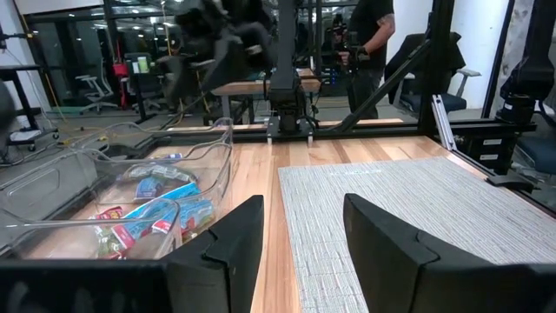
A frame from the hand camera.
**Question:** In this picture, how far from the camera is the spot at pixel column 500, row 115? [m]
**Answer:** 0.765 m

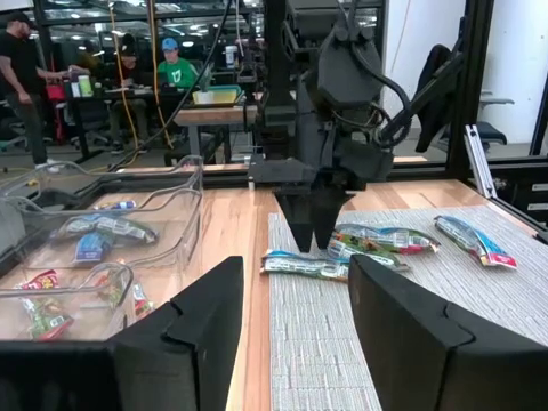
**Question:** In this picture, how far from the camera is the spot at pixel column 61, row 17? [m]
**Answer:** 3.383 m

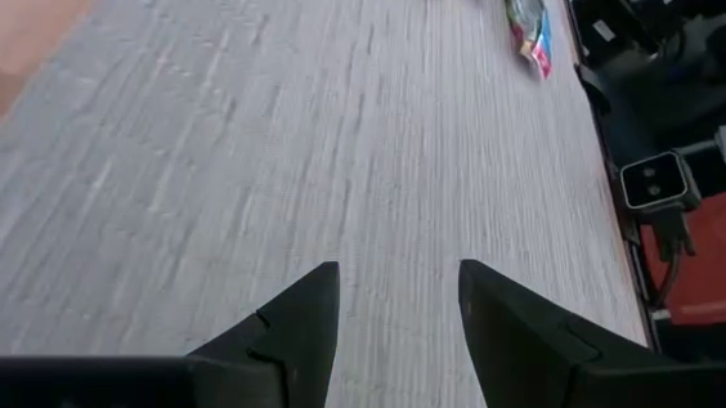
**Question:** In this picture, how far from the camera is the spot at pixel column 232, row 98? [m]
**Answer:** 0.176 m

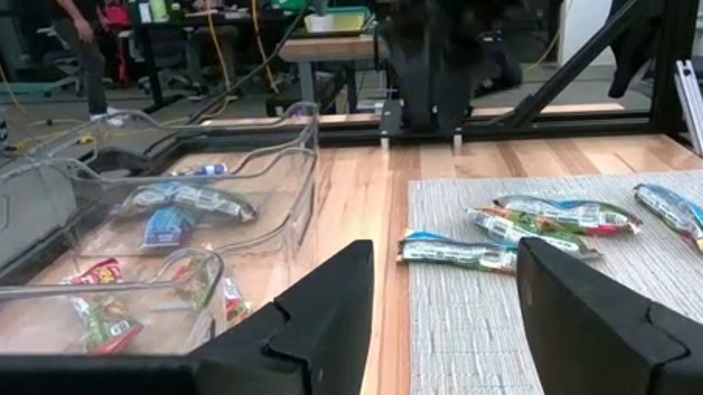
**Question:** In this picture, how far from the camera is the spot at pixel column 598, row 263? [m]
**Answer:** 0.416 m

